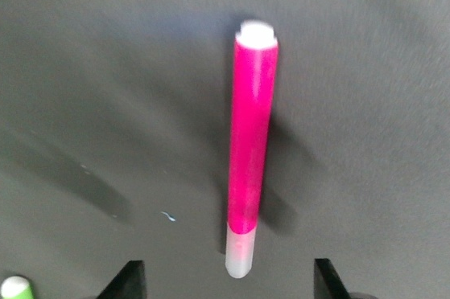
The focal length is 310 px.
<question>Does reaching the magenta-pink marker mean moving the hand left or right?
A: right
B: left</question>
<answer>A</answer>
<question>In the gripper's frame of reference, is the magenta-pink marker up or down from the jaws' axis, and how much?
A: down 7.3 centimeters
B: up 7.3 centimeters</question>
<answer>B</answer>
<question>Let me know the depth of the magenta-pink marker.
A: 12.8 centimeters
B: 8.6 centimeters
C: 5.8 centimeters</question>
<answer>A</answer>
